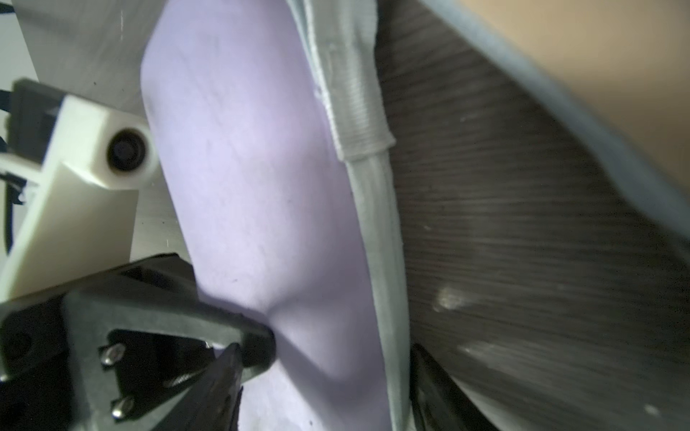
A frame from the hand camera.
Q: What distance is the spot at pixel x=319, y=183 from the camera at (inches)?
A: Somewhere near 2.7 in.
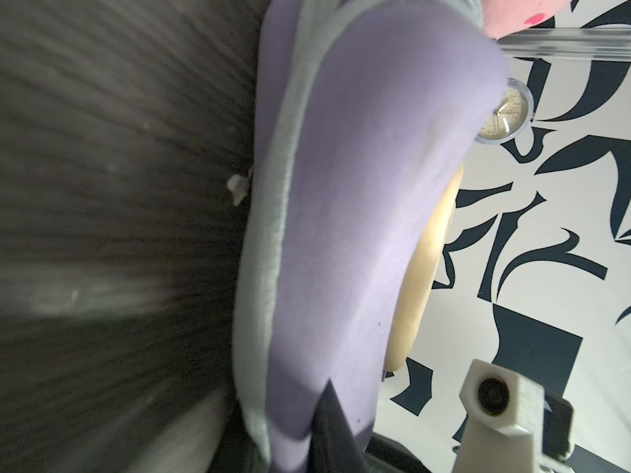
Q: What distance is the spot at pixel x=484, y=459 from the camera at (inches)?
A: Somewhere near 6.7 in.
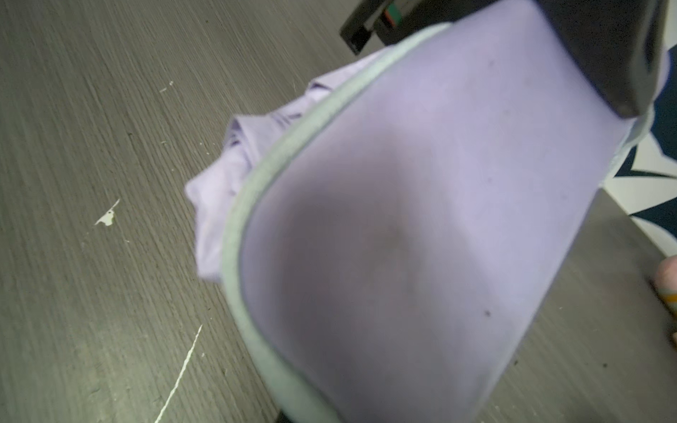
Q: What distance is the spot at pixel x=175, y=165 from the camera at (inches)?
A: Somewhere near 7.1 in.
